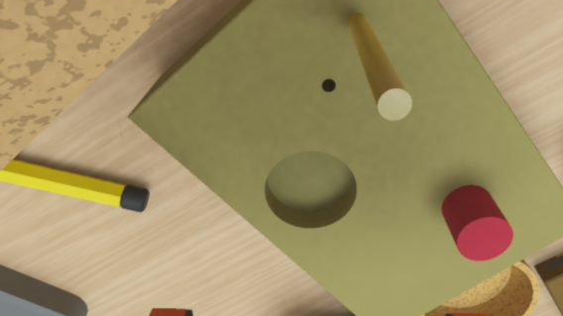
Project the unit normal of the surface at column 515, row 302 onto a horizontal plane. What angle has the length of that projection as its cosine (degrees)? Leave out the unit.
9
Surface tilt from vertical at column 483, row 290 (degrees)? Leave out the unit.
90
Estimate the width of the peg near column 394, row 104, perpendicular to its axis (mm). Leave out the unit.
6
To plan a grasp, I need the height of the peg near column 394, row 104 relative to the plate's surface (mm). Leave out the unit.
59
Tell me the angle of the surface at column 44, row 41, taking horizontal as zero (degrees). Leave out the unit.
51
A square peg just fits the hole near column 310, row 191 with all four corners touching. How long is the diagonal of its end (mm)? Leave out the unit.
31
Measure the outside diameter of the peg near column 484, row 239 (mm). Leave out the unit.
18
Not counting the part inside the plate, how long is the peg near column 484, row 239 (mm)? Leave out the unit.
18
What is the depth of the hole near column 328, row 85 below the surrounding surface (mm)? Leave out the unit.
8
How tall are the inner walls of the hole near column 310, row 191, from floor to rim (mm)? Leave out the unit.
10
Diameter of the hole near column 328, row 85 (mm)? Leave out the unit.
4
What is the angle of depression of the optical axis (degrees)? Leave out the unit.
61
